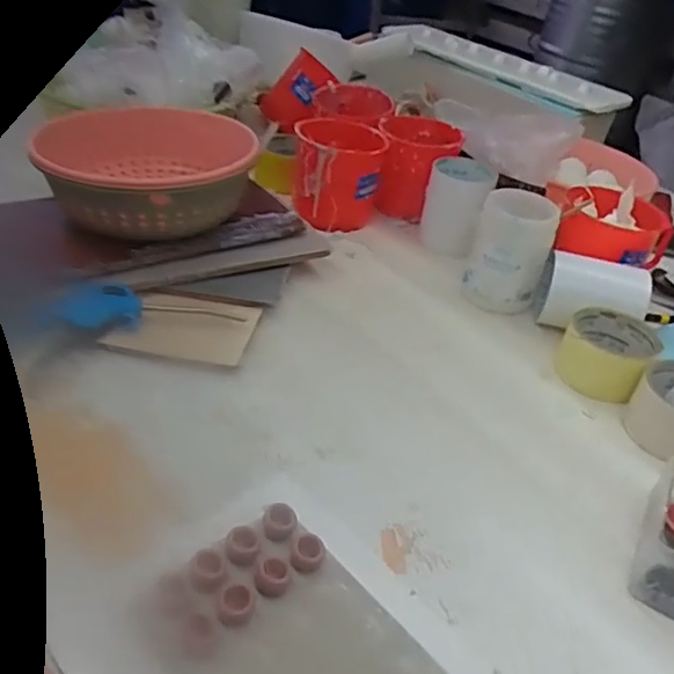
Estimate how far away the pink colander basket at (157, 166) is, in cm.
74.2
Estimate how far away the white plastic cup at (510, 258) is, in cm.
75.7
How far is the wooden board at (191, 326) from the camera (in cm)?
65.1
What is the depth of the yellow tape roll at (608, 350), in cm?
68.3
